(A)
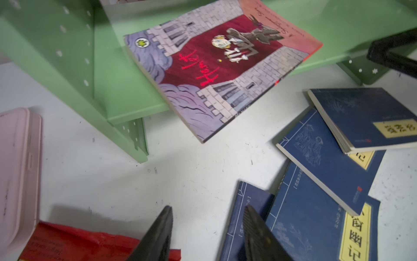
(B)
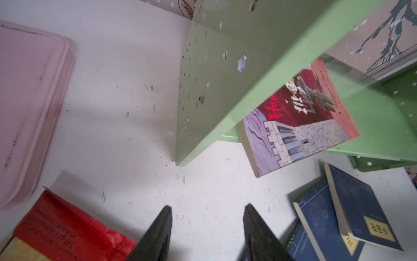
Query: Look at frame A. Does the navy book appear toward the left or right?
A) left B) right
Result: B
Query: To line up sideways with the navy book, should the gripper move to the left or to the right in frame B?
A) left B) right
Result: B
